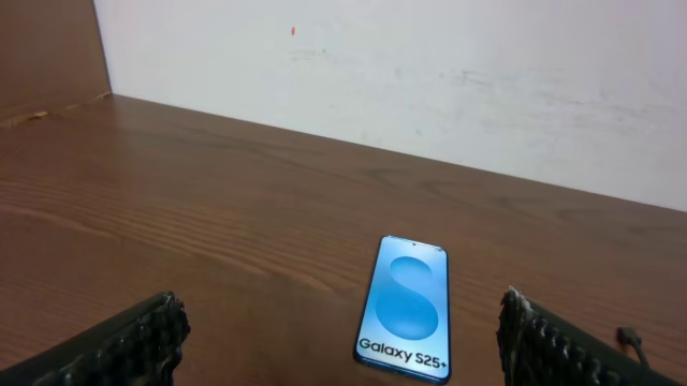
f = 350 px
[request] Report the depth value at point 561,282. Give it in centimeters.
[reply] Along the camera's viewing axis, point 561,282 is 37.6 centimeters out.
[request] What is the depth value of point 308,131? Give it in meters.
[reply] Point 308,131 appears at a camera distance of 0.632 meters.
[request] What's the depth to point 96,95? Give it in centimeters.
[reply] Point 96,95 appears at a camera distance of 64.3 centimeters.
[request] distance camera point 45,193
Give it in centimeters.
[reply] From the viewpoint of this photo, point 45,193 is 38.5 centimeters away.
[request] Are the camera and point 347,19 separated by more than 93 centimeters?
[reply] No
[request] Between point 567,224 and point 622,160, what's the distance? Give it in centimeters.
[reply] The vector from point 567,224 to point 622,160 has a length of 18.3 centimeters.
